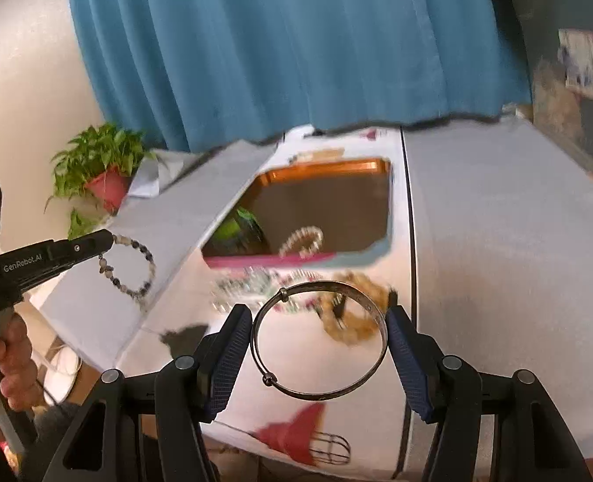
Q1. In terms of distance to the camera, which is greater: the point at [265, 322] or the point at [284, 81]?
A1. The point at [284, 81], I'd say.

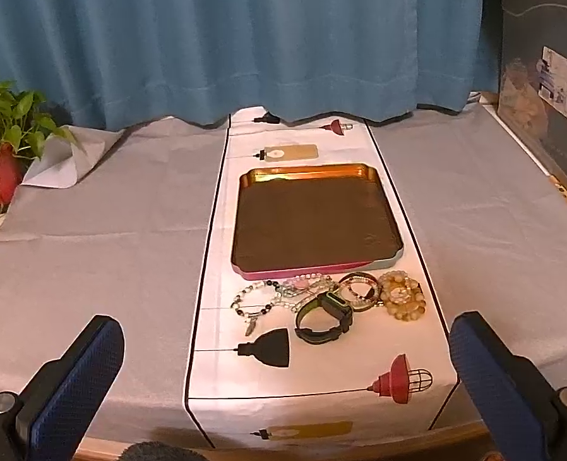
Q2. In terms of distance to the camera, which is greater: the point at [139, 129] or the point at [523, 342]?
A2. The point at [139, 129], I'd say.

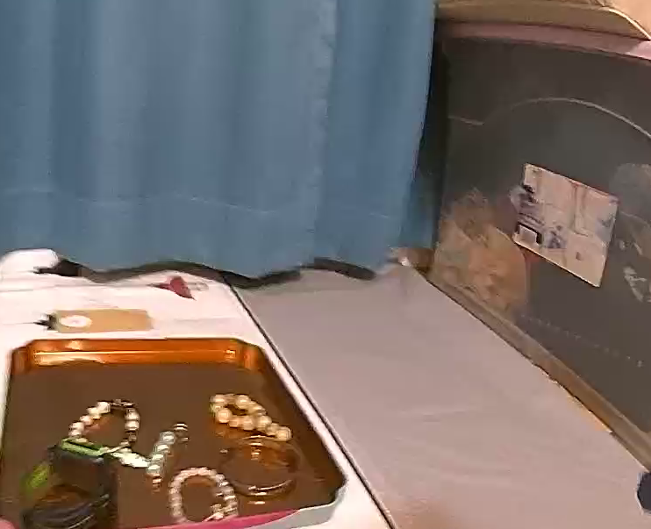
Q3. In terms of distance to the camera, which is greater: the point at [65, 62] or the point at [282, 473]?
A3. The point at [65, 62], I'd say.

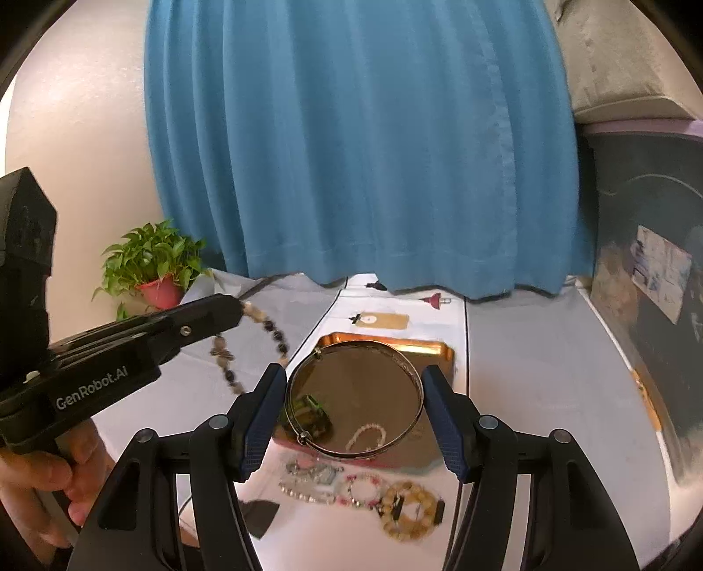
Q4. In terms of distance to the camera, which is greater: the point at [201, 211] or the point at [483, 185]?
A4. The point at [201, 211], I'd say.

